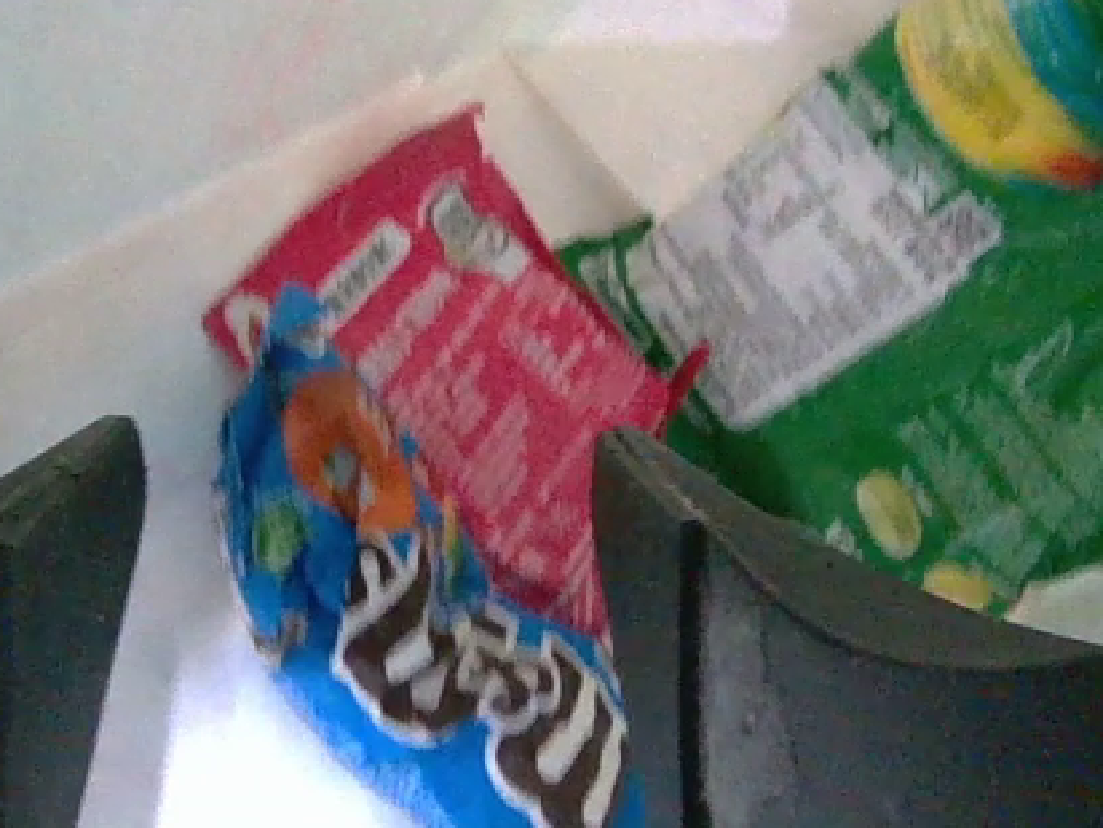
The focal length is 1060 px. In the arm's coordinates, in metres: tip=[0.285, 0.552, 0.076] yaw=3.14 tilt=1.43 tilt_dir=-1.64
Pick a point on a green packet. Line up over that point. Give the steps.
Green packet: at (973, 371)
Where the gripper would land: (324, 495)
Error right in the image ≈ 0.129 m
Error up in the image ≈ 0.037 m
Image right, in the arm's axes = (cos(yaw), sin(yaw)) = (cos(3.14), sin(3.14)) = (-1.000, 0.002)
Image up, in the arm's axes = (-sin(yaw), cos(yaw)) = (-0.002, -1.000)
Move = error right * image right + error up * image up = 0.129 * (-1.000, 0.002) + 0.037 * (-0.002, -1.000) = (-0.129, -0.037) m
New position = tip + move = (0.285, 0.552) + (-0.129, -0.037) = (0.156, 0.515) m
Length of the move = sqrt((-0.129)^2 + (-0.037)^2) = 0.134 m
Lined up before moving (within 0.02 m)? 0.134 >= 0.02, so no
